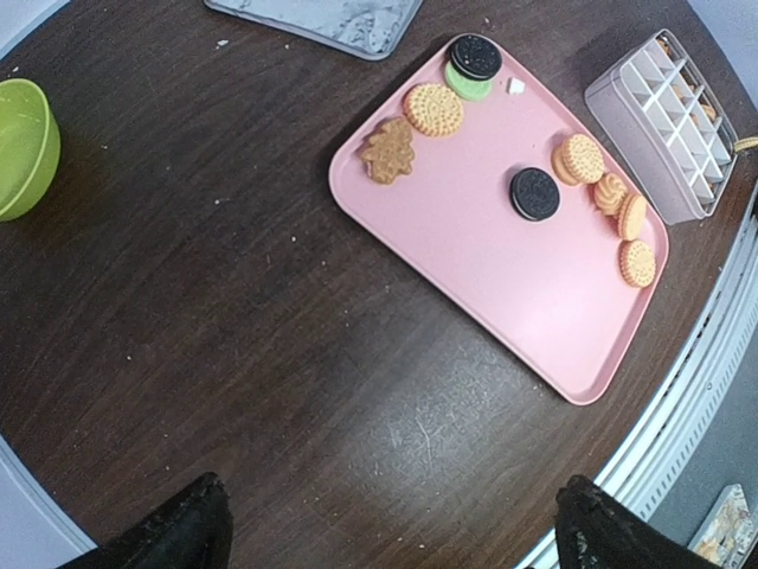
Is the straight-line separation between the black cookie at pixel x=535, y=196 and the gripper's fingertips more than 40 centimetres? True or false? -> false
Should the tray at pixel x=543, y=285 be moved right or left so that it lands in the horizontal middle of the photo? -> left
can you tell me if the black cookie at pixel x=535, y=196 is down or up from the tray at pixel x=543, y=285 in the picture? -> up
